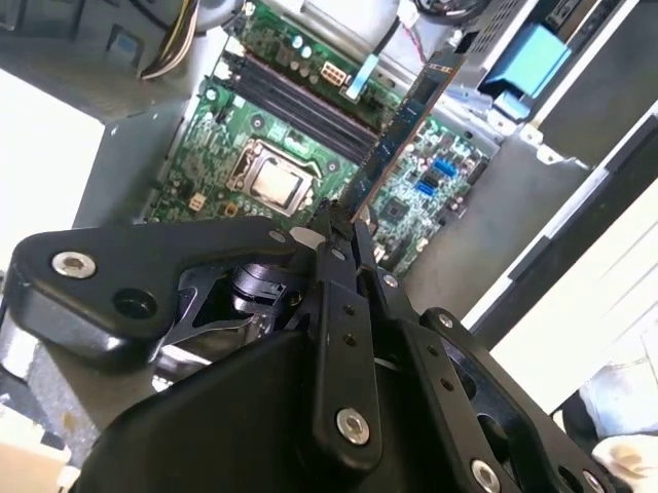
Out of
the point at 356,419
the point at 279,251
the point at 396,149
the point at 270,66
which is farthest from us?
the point at 270,66

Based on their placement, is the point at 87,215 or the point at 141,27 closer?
the point at 87,215

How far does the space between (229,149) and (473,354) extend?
0.304 m

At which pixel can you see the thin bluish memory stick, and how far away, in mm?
(403, 127), 148 mm

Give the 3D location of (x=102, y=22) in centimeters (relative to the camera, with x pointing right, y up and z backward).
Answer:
(-18.0, 17.9, -32.2)

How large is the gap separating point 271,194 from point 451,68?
0.825 feet

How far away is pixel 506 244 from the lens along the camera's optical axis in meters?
0.292

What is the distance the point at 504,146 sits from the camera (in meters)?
0.360

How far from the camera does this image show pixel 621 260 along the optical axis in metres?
0.439

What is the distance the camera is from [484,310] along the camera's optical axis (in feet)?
0.827

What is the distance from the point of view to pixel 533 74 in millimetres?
201

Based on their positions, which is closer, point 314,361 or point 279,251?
point 314,361

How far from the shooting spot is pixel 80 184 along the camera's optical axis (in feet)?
0.735

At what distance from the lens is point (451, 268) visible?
1.127 ft

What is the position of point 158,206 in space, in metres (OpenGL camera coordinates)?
(-0.159, 0.036, -0.381)

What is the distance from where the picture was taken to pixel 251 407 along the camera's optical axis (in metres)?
0.065
